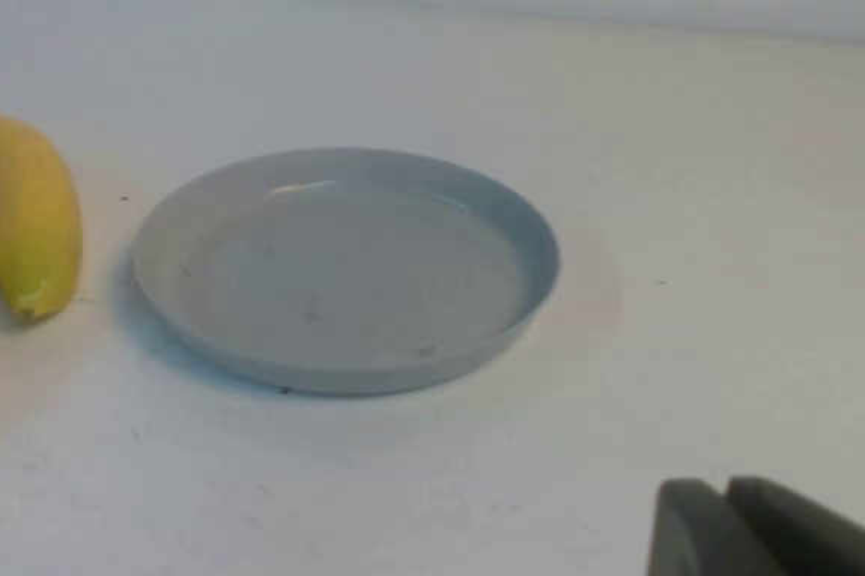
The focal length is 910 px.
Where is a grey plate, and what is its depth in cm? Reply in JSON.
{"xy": [345, 265], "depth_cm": 43.2}
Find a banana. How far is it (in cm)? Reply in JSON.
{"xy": [14, 196], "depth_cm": 40.5}
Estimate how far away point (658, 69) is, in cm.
65.8
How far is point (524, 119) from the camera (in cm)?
58.2
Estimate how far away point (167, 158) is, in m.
0.522
